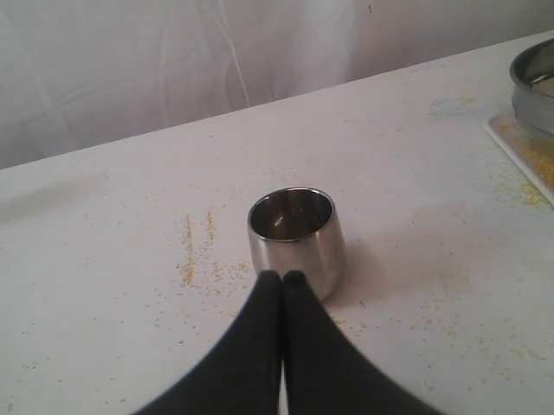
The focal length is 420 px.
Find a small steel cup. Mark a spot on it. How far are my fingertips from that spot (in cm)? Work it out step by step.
Where the fingertips would meet: at (281, 302), depth ≈ 12.0 cm
Small steel cup: at (283, 215), depth ≈ 34.6 cm
Ahead = object depth - fingertip depth = 34.6 - 12.0 = 22.6 cm
Right of the fingertips ≈ 0.4 cm
Down from the fingertips ≈ -1.0 cm
Total distance = √(ahead² + right² + down²) = √(22.6² + 0.4² + (-1.0)²) = 22.6 cm
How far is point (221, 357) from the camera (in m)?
0.07
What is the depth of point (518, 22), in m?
0.80
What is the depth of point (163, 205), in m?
0.50
